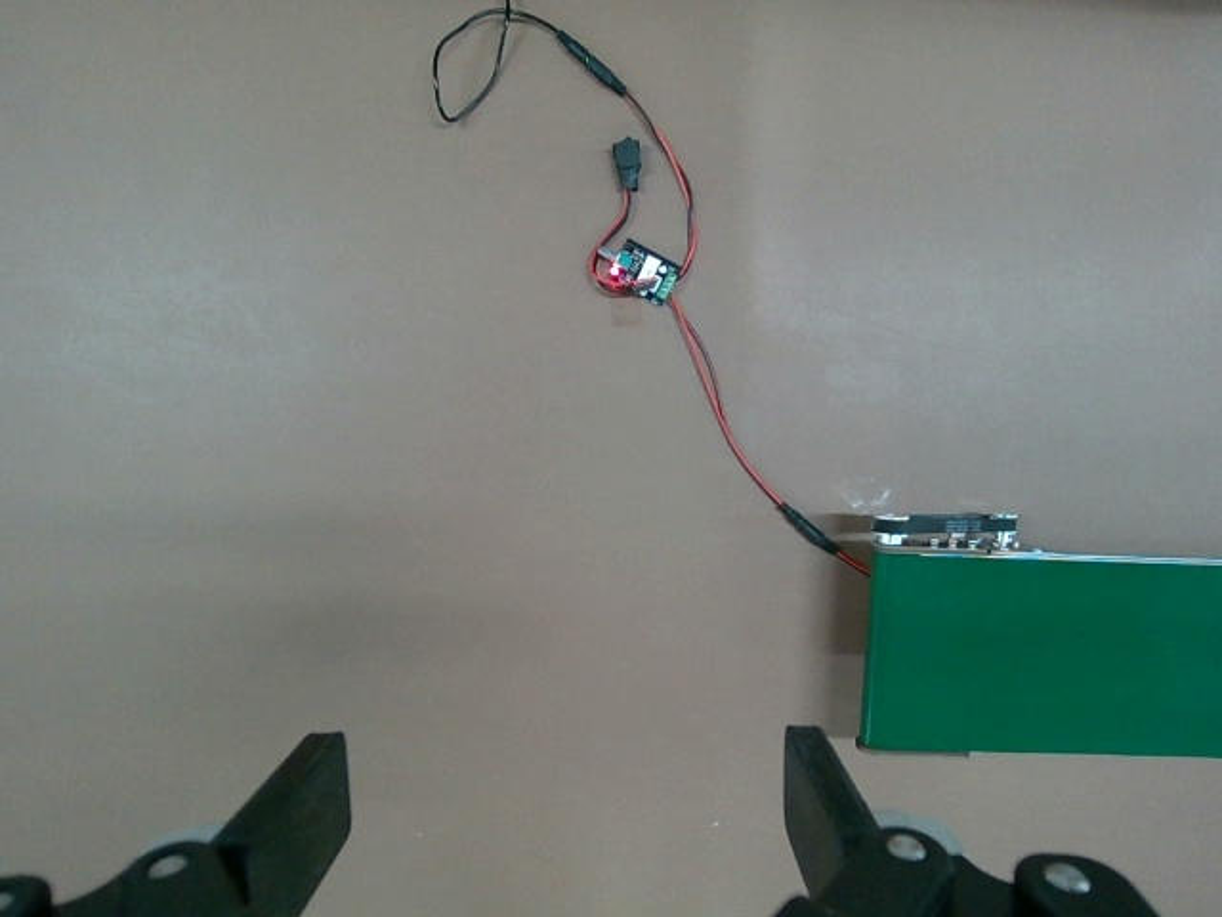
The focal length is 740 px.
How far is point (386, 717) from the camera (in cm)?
61.1
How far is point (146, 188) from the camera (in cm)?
57.0
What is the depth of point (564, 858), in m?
0.62
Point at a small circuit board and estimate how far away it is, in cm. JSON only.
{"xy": [638, 266], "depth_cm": 57.5}
